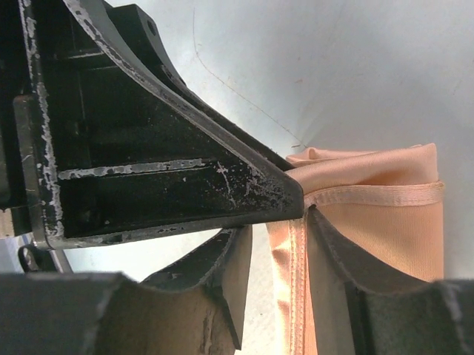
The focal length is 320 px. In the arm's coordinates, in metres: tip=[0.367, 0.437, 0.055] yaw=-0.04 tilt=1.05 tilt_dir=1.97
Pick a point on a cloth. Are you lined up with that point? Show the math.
Cloth: pixel (374, 190)
Spot straight below the gripper: (278, 213)
Error right in the image ≈ 0.039 m
Error up in the image ≈ 0.012 m
Image right, in the arm's axes = (cos(yaw), sin(yaw)) = (cos(-0.04), sin(-0.04)) = (0.999, -0.040)
Image up, in the arm's axes = (-sin(yaw), cos(yaw)) = (0.040, 0.999)
Move = error right × image right + error up × image up = 0.039 × (0.999, -0.040) + 0.012 × (0.040, 0.999) = (0.039, 0.010) m
New position = tip + move = (0.367, 0.437) + (0.039, 0.010) = (0.406, 0.447) m
Distance to move = √(0.039² + 0.010²) = 0.040 m
Lined up (within 0.02 m)? 0.040 ≥ 0.02, so no
